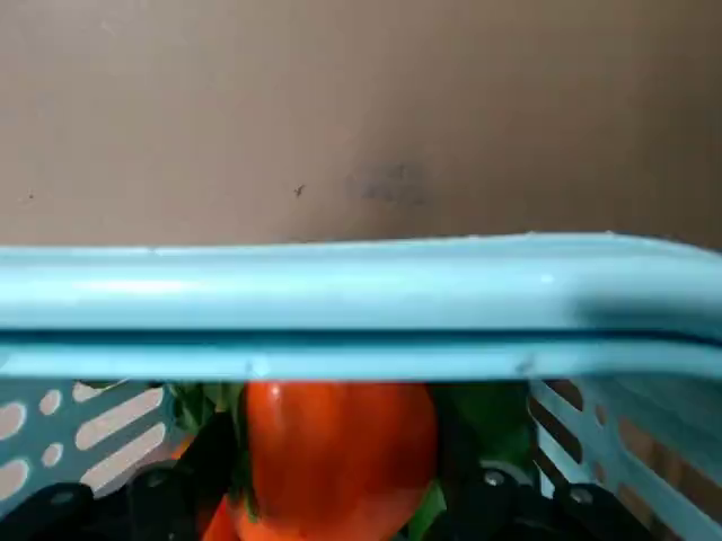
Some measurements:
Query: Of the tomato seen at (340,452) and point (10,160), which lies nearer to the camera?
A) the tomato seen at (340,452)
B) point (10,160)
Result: A) the tomato seen at (340,452)
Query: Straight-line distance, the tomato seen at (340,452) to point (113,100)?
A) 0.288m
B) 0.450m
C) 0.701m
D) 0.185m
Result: D) 0.185m
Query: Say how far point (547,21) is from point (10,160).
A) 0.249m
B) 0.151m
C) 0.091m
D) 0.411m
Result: A) 0.249m
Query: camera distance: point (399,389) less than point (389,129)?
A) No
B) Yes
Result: B) Yes
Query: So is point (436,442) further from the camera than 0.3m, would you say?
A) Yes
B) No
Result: B) No
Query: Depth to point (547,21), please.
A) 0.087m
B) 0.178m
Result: B) 0.178m
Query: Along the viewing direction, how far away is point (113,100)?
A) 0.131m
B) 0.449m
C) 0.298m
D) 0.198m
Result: D) 0.198m
